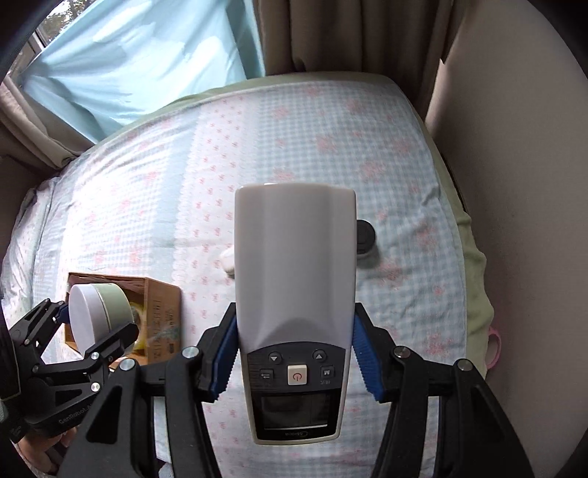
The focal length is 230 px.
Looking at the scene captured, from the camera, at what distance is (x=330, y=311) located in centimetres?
9.9

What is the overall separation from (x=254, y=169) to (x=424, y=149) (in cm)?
37.6

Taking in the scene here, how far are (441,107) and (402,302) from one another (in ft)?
2.153

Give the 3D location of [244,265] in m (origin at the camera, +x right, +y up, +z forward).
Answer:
(-0.022, -0.007, 0.098)

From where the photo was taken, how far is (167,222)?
1.407 ft

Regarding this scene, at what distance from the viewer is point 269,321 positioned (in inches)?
3.79

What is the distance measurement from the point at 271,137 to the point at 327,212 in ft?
1.419

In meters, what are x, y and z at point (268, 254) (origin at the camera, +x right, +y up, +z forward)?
(-0.011, -0.002, 0.098)

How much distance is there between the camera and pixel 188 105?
20.97 inches

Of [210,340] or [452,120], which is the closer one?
[210,340]

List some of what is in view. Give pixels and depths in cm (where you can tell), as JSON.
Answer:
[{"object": "white remote control", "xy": [294, 276], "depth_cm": 9.8}, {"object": "box", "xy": [161, 313], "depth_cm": 31.6}, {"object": "beige wall", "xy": [515, 183]}]

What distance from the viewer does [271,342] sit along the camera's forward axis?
9.6 cm

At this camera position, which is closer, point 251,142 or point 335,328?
point 335,328

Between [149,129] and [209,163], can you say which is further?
[149,129]

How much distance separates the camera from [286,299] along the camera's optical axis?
0.097 metres

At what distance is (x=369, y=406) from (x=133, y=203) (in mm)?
675

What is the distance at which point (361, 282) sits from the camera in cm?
35.1

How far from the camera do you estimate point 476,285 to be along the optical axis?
31.8 centimetres
